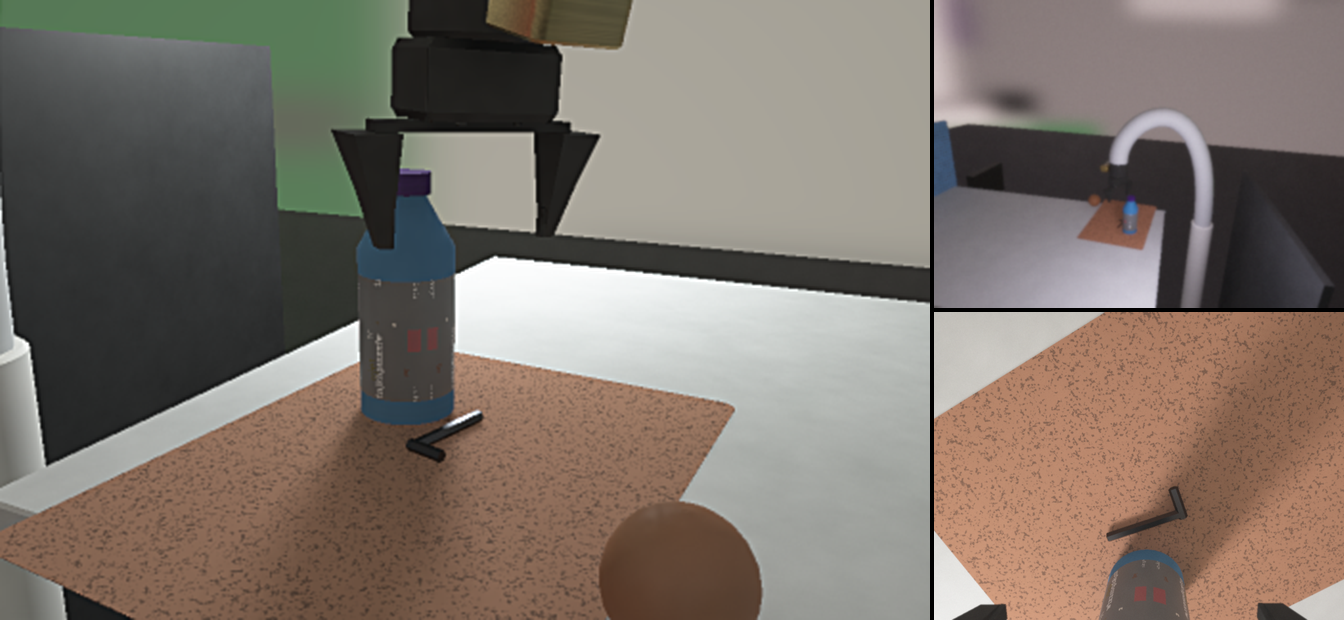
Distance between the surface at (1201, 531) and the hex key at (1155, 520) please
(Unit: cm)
roughly 3.8 cm
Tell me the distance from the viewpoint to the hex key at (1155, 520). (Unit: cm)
roughly 22.5 cm
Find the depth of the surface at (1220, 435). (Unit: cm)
roughly 21.5 cm
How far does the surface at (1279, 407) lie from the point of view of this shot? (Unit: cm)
roughly 20.8 cm
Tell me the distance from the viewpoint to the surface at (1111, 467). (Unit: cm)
roughly 22.4 cm
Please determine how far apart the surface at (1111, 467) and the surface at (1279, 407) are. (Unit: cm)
roughly 12.7 cm
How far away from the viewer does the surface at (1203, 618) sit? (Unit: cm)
roughly 25.0 cm
